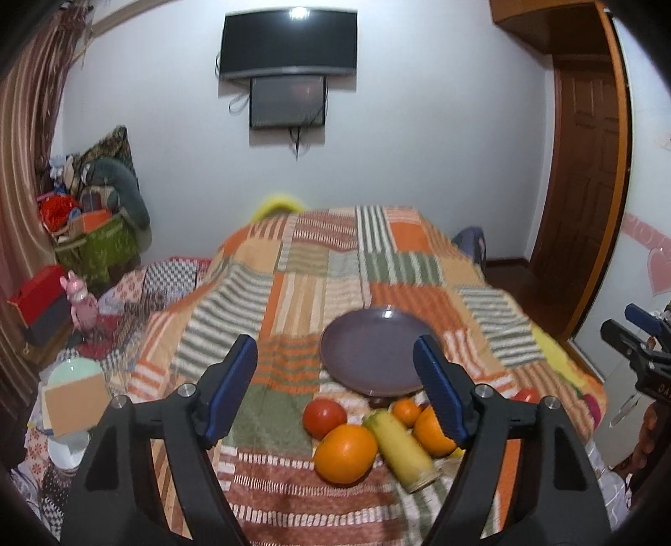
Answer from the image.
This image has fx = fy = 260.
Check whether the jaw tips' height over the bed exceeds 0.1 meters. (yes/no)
Yes
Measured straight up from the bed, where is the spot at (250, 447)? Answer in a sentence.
It's 0.000 meters up.
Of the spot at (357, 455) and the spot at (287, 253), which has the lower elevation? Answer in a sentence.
It's the spot at (287, 253).
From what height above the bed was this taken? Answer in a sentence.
The camera is at 0.286 meters.
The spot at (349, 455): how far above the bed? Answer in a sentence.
Its height is 0.048 meters.
